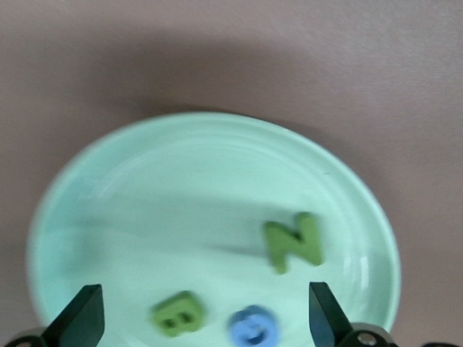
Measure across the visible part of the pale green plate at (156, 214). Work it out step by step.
Real size ≈ 18.8 cm
Edge pixels: (29, 244), (395, 244)
Size in the image = 395 − 29 = 366 px
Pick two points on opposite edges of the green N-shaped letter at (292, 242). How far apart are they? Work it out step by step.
Real size ≈ 2.8 cm
Edge pixels: (268, 248), (318, 237)
Size in the image = √((318 − 268)² + (248 − 237)²) = 51 px
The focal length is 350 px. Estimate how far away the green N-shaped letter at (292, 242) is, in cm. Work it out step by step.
Depth = focal length × real size / size in the image = 350 × 2.8 / 51 = 19.2 cm
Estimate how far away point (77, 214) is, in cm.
19.1
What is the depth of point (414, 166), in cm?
18.5
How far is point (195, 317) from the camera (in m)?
0.211
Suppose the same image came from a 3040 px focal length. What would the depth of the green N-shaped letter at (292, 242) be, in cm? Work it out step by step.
Depth = focal length × real size / size in the image = 3040 × 2.8 / 51 = 166.9 cm
